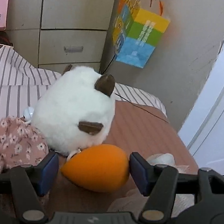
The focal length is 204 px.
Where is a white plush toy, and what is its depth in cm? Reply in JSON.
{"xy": [74, 114], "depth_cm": 15.8}
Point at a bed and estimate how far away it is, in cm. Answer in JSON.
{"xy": [144, 128], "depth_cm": 24.4}
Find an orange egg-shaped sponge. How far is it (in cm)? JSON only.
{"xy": [96, 168], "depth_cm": 14.0}
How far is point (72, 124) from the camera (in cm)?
15.8
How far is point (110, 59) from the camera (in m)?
1.069
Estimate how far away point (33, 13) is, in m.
0.808
